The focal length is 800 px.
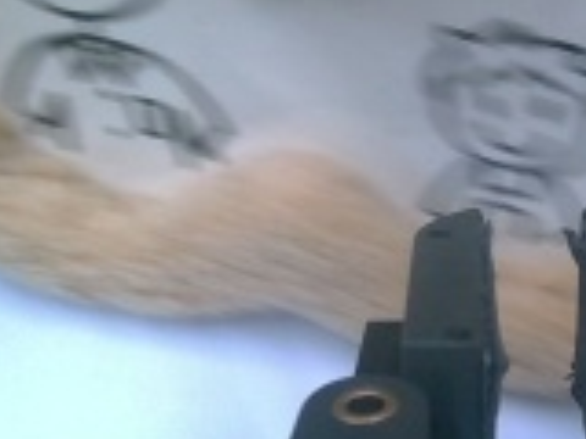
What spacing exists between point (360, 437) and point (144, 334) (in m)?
0.130

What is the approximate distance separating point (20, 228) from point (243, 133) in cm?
5.7

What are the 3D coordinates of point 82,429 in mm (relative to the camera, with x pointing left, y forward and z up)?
(43, 179, -44)

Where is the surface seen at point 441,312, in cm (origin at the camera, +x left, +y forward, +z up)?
(-1.5, 7.9, -0.9)

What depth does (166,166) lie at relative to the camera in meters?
0.175

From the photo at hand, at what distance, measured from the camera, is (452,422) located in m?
0.075

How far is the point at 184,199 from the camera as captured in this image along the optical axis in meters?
0.175

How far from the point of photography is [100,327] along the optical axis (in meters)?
0.192

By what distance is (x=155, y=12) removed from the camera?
5.65 inches

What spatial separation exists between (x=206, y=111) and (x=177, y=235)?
0.098 feet

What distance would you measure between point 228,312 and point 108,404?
1.23 inches

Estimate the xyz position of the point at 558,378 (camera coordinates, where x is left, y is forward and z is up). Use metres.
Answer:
(-0.054, 0.156, -0.033)

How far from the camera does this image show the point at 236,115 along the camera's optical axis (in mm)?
158

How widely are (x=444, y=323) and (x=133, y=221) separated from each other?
0.378 feet

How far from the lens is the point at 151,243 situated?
17.9cm

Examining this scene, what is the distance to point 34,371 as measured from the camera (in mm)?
188

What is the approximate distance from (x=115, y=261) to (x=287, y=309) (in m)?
0.038

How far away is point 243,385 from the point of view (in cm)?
18.0
